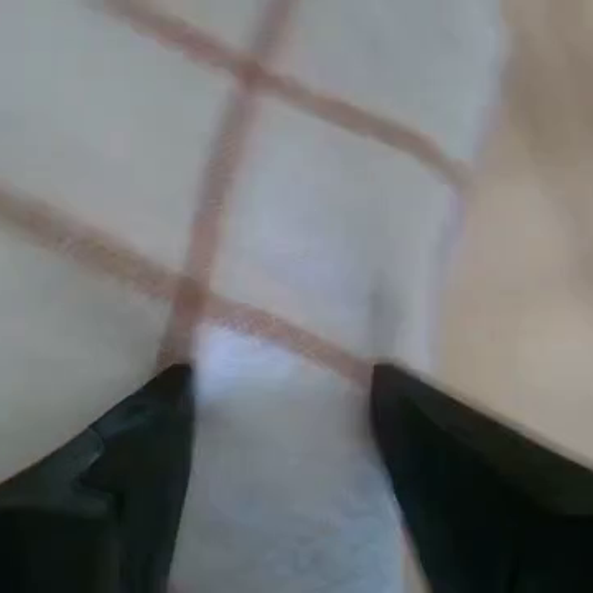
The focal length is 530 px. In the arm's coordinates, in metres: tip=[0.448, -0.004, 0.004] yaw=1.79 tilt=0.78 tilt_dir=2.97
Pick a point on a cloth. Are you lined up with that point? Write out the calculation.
Cloth: pixel (55, 195)
Where the gripper would land if lowered vertically: (272, 391)
Offset right in the picture: about -0.049 m
Offset up in the picture: about 0.040 m
Picture right, in the arm's axes = (cos(yaw), sin(yaw)) = (cos(1.79), sin(1.79)) = (-0.217, 0.976)
Picture up, in the arm's axes = (-sin(yaw), cos(yaw)) = (-0.976, -0.217)
Move = offset right * picture right + offset up * picture up = -0.049 * (-0.217, 0.976) + 0.040 * (-0.976, -0.217) = (-0.028, -0.057) m
Goal = tip + move = (0.448, -0.004) + (-0.028, -0.057) = (0.420, -0.061) m
Distance to move = sqrt((-0.028)^2 + (-0.057)^2) = 0.064 m
Lined up (within 0.02 m)? 0.064 >= 0.02, so no
